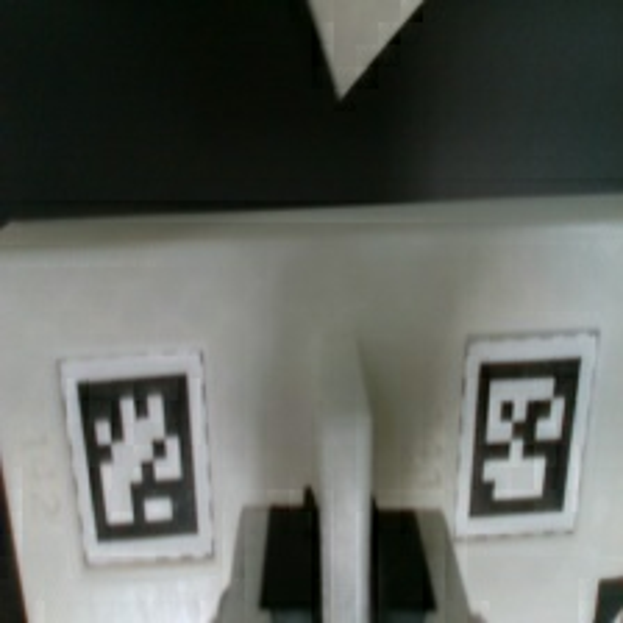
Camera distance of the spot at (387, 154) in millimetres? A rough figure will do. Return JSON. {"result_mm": 153}
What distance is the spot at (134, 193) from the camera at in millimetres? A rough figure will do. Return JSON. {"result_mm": 152}
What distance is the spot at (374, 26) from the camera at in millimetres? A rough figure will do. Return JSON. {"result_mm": 133}
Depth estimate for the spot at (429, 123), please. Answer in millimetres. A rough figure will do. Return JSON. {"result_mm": 151}
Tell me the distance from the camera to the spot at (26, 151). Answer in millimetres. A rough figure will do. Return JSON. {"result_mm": 147}
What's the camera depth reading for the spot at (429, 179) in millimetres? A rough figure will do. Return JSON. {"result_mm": 155}
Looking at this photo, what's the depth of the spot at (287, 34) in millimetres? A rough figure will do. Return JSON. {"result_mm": 145}
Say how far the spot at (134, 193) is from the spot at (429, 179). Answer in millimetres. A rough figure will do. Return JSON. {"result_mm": 103}
